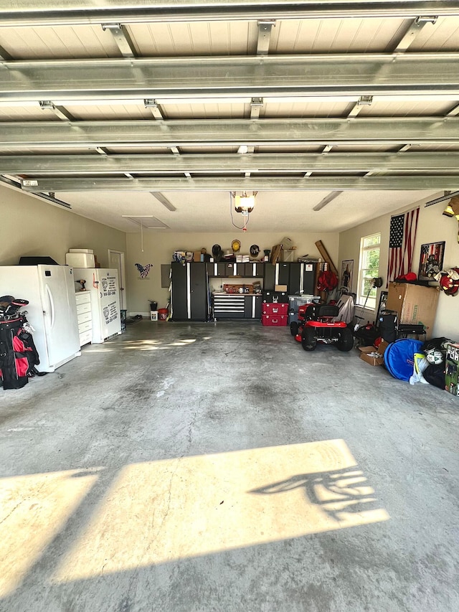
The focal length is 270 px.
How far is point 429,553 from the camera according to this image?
146 centimetres

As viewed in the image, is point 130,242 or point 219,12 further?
point 130,242

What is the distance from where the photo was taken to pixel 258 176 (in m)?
3.50

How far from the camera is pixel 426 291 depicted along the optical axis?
4129mm

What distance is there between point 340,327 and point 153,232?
6172mm

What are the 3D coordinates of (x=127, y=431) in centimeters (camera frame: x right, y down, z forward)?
(-99, 121, 258)

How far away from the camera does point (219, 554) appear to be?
1.45 m

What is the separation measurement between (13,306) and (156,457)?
297 cm

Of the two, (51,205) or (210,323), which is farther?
(210,323)

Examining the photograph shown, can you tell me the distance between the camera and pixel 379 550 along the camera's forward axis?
1.47 m

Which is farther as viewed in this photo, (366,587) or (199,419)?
(199,419)

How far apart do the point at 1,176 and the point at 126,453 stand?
3792mm

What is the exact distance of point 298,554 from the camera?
1.46 m

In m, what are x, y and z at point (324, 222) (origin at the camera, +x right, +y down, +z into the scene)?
(2.35, -2.05, 6.58)

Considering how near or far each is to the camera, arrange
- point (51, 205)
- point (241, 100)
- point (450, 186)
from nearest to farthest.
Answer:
point (241, 100), point (450, 186), point (51, 205)

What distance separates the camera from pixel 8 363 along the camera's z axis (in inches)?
138

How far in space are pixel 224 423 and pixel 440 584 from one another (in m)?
1.78

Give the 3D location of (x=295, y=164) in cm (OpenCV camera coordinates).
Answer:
(71, -152, 286)

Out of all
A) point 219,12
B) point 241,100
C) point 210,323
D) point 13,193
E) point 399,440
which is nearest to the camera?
point 219,12

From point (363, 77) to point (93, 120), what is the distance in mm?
2149

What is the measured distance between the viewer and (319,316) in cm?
525

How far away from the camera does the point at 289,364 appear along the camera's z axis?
177 inches

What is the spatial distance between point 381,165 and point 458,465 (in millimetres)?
2878
